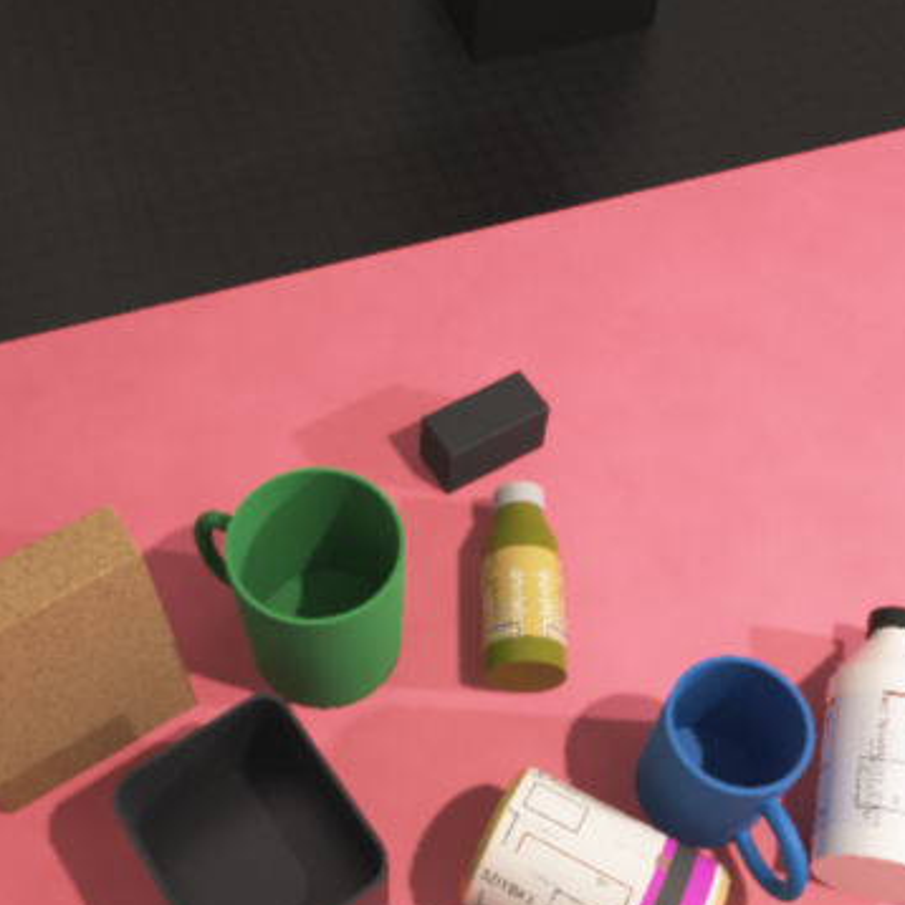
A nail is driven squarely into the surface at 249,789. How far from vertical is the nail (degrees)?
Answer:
0
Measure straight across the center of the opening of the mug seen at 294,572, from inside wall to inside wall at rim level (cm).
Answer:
8.4
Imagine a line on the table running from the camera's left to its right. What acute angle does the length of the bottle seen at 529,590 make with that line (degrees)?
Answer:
90
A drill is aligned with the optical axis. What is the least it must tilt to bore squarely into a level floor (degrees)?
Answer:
34
